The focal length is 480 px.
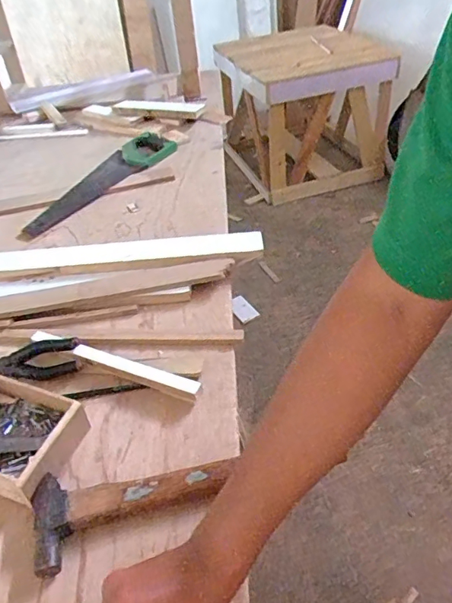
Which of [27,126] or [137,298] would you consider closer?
[137,298]

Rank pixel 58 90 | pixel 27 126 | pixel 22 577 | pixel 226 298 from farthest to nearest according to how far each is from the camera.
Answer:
pixel 58 90 → pixel 27 126 → pixel 226 298 → pixel 22 577

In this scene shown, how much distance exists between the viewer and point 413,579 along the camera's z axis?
3.550ft

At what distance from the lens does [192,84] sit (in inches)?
56.84

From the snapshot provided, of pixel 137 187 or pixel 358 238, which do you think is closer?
pixel 137 187

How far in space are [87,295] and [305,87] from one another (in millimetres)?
1819

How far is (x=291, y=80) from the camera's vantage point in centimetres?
213.3

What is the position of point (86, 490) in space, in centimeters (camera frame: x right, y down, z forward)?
(-13.7, 18.5, 47.3)

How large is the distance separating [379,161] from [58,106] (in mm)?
1672

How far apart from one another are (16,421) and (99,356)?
0.12 meters

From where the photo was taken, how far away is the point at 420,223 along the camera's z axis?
320 millimetres

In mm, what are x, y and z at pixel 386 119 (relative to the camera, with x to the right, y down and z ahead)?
(775, -879, 2341)

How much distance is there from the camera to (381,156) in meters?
2.44

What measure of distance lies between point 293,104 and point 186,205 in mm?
1495

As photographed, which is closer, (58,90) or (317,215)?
(58,90)

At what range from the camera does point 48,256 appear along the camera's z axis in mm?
770

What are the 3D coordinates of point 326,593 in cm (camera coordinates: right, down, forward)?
(22.4, 65.4, 108.3)

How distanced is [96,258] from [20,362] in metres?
0.20

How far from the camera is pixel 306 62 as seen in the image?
7.242ft

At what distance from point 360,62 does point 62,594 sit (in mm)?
2439

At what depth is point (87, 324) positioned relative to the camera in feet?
2.25

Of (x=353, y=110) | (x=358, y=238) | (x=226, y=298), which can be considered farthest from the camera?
(x=353, y=110)

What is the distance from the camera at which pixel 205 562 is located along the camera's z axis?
0.35 metres
